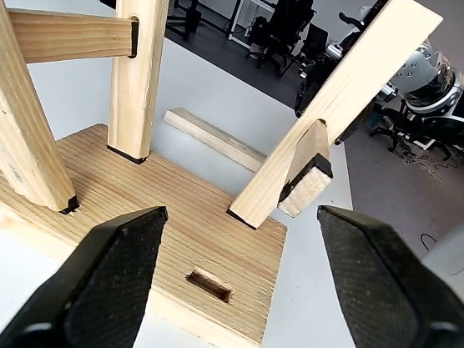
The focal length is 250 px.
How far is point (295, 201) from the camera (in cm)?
12.3
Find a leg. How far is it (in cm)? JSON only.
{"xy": [326, 113], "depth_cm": 19.2}
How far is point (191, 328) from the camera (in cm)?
18.1
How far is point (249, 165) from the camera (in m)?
0.374
